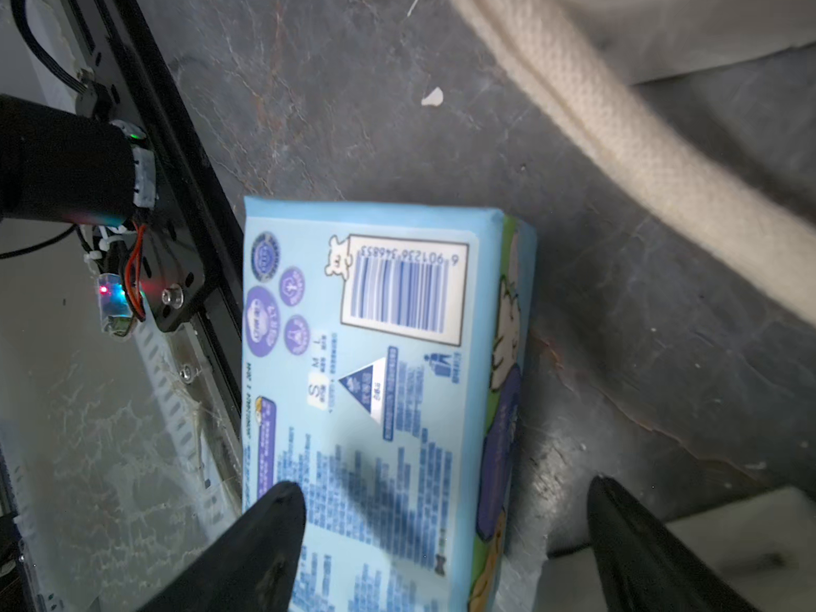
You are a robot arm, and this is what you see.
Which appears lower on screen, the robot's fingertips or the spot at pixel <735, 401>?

the robot's fingertips

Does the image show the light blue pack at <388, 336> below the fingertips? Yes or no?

no

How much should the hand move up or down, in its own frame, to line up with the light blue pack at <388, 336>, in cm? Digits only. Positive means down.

-3.5

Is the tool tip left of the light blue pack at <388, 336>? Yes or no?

no

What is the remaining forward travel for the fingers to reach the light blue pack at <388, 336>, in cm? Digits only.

1.9

